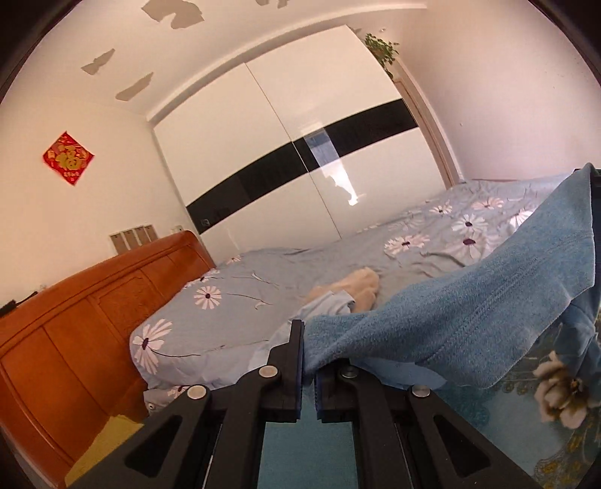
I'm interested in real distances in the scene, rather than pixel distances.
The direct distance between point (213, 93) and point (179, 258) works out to 143 cm.
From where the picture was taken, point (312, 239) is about 178 cm away.
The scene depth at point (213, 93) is 146 cm.
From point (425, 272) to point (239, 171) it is 157 cm.
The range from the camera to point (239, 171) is 167 cm.
